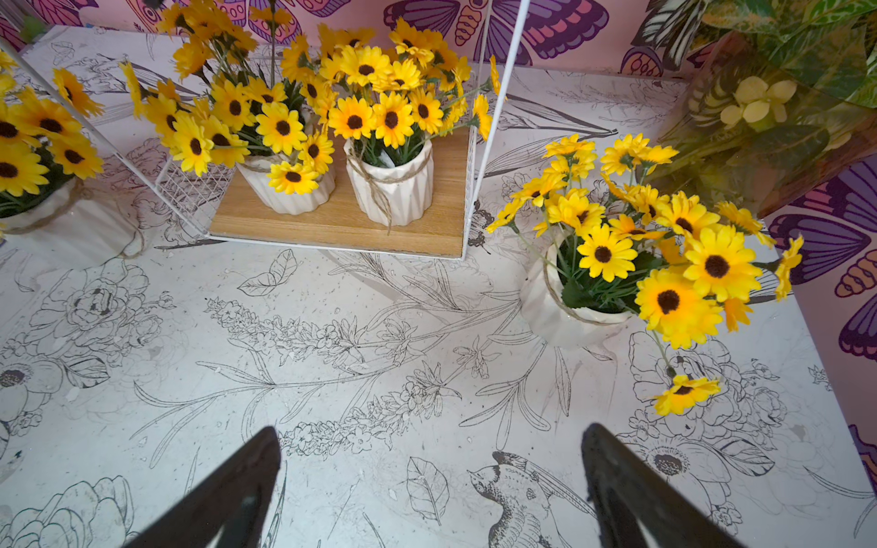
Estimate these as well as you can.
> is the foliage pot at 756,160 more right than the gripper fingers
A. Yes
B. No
A
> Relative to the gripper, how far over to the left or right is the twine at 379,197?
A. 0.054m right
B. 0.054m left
B
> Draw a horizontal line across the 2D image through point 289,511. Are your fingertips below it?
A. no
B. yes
A
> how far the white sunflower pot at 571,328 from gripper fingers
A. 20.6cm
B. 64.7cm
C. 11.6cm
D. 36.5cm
A
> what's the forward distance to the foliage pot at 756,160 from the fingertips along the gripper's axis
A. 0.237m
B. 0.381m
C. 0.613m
A
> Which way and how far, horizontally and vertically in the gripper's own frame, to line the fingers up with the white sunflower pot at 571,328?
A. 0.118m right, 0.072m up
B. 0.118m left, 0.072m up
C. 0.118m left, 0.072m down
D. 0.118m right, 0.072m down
D
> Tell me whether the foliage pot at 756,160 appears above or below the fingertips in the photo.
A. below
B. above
B
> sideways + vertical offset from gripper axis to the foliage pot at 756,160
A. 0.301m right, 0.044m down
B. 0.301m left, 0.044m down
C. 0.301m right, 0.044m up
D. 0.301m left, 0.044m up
C
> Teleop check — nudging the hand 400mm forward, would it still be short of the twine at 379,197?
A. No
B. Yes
A
